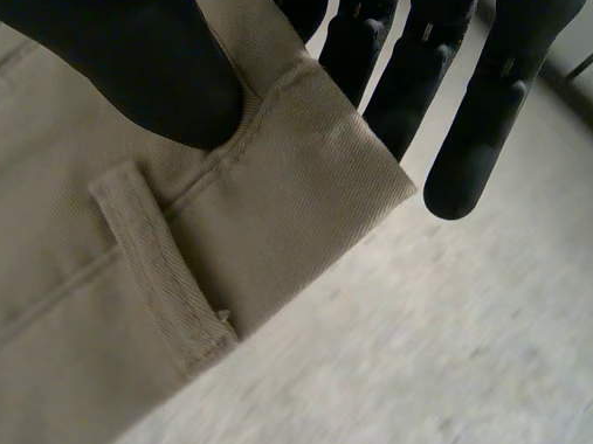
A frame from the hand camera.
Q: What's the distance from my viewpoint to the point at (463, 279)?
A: Maybe 703 millimetres.
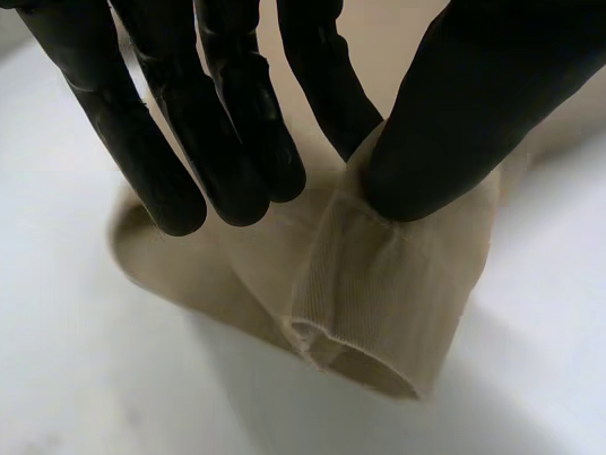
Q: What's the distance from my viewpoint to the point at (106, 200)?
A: Maybe 270 millimetres.
